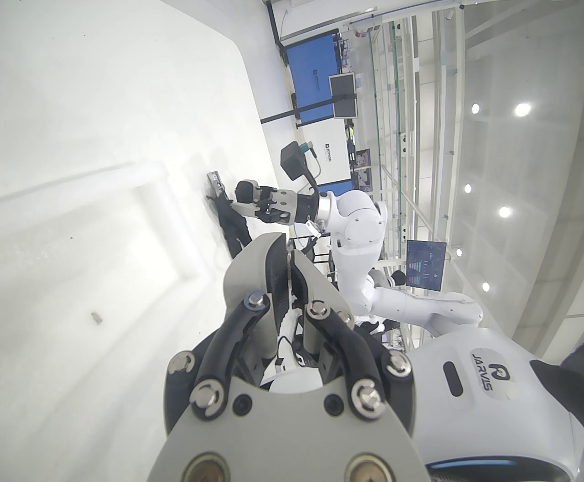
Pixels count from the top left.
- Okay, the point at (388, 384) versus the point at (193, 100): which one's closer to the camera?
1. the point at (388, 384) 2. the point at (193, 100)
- 1.
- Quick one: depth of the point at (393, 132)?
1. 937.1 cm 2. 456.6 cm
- 2.
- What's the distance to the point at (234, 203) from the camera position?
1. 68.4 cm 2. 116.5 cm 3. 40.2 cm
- 3.
